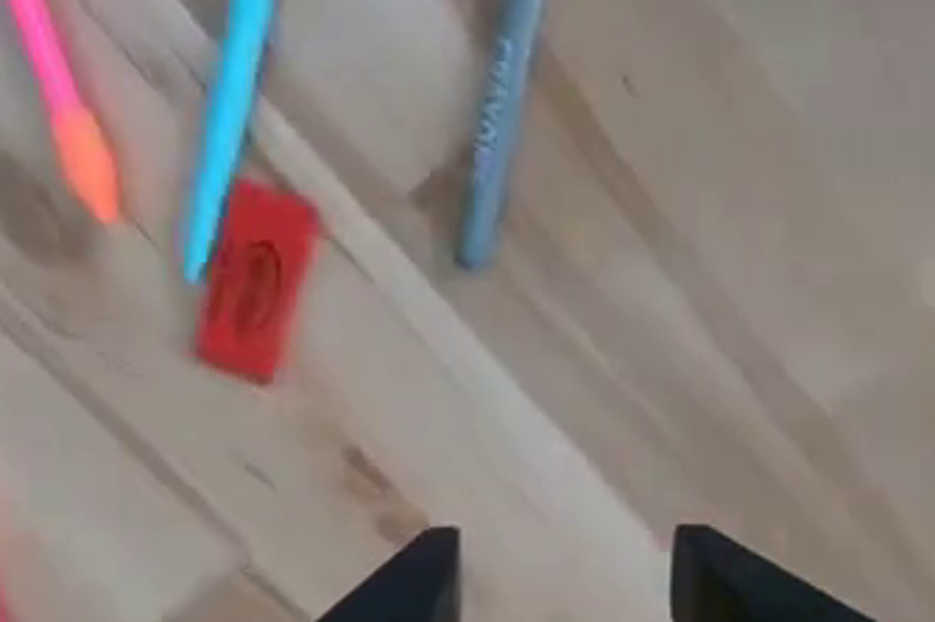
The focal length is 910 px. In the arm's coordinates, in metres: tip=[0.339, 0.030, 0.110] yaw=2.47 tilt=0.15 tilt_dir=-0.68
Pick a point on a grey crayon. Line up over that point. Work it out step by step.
Grey crayon: at (512, 101)
Where the gripper would land: (607, 315)
Offset right in the picture ≈ -0.022 m
Offset up in the picture ≈ 0.049 m
Picture right, in the arm's axes = (cos(yaw), sin(yaw)) = (cos(2.47), sin(2.47)) = (-0.783, 0.622)
Picture up, in the arm's axes = (-sin(yaw), cos(yaw)) = (-0.622, -0.783)
Move = offset right × picture right + offset up × picture up = -0.022 × (-0.783, 0.622) + 0.049 × (-0.622, -0.783) = (-0.013, -0.052) m
Target = tip + move = (0.339, 0.030) + (-0.013, -0.052) = (0.326, -0.022) m
Length of the move = √((-0.013)² + (-0.052)²) = 0.054 m
Already lined up (within 0.02 m)? 0.054 ≥ 0.02, so no
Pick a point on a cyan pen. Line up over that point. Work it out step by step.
Cyan pen: at (244, 73)
Where the gripper would land: (607, 315)
Offset right in the picture ≈ -0.082 m
Offset up in the picture ≈ 0.055 m
Picture right, in the arm's axes = (cos(yaw), sin(yaw)) = (cos(2.47), sin(2.47)) = (-0.783, 0.622)
Picture up, in the arm's axes = (-sin(yaw), cos(yaw)) = (-0.622, -0.783)
Move = offset right × picture right + offset up × picture up = -0.082 × (-0.783, 0.622) + 0.055 × (-0.622, -0.783) = (0.030, -0.094) m
Target = tip + move = (0.339, 0.030) + (0.030, -0.094) = (0.369, -0.064) m
Length of the move = √(0.030² + (-0.094)²) = 0.099 m
Already lined up (within 0.02 m)? 0.099 ≥ 0.02, so no
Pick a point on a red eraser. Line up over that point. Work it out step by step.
Red eraser: at (255, 274)
Where the gripper would land: (607, 315)
Offset right in the picture ≈ -0.084 m
Offset up in the picture ≈ 0.010 m
Picture right, in the arm's axes = (cos(yaw), sin(yaw)) = (cos(2.47), sin(2.47)) = (-0.783, 0.622)
Picture up, in the arm's axes = (-sin(yaw), cos(yaw)) = (-0.622, -0.783)
Move = offset right × picture right + offset up × picture up = -0.084 × (-0.783, 0.622) + 0.010 × (-0.622, -0.783) = (0.060, -0.060) m
Target = tip + move = (0.339, 0.030) + (0.060, -0.060) = (0.399, -0.030) m
Length of the move = √(0.060² + (-0.060)²) = 0.085 m
Already lined up (within 0.02 m)? 0.085 ≥ 0.02, so no
